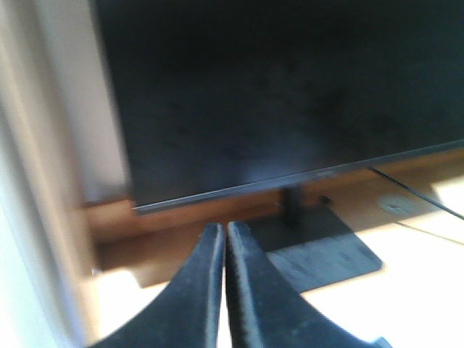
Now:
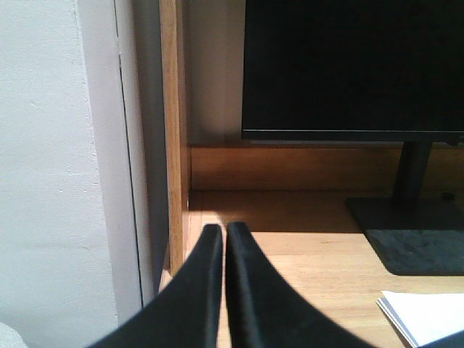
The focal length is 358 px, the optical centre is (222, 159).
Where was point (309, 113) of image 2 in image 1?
[191, 181]
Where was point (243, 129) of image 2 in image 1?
[133, 207]
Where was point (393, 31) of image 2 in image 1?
[248, 104]
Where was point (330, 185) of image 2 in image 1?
[228, 210]
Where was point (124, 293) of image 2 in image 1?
out of view
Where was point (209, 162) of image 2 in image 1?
[110, 216]
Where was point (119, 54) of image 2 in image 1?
out of view
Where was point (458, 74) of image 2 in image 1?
[307, 128]
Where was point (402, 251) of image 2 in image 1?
[290, 270]
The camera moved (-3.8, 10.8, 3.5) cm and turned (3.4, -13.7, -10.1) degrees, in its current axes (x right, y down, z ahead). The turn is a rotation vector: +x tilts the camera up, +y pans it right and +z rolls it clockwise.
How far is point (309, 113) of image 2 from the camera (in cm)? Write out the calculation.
Same point in image 1: (191, 181)
Lens distortion: small
With the camera's turn undone = (191, 181) rotated by (-3.4, 13.7, 10.1) degrees = (271, 204)
Shift in y = 204 - 113 = 91 px
Pixels from centre = 204 - 159 = 45 px
Depth = (focal length * move down - pixels from centre * move ahead) / shift = (358 * 10.8 - 45 * 3.5) / 91 = (3866.4 - 157.5) / 91 = 3708.9 / 91 = 40.8 cm
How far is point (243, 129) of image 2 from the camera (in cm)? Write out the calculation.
Same point in image 1: (133, 207)
Lens distortion: small
With the camera's turn undone = (133, 207) rotated by (-3.4, 13.7, 10.1) degrees = (211, 218)
Shift in y = 218 - 129 = 89 px
Pixels from centre = 218 - 159 = 59 px
Depth = (focal length * move down - pixels from centre * move ahead) / shift = (358 * 10.8 - 59 * 3.5) / 89 = (3866.4 - 206.5) / 89 = 3659.9 / 89 = 41.1 cm
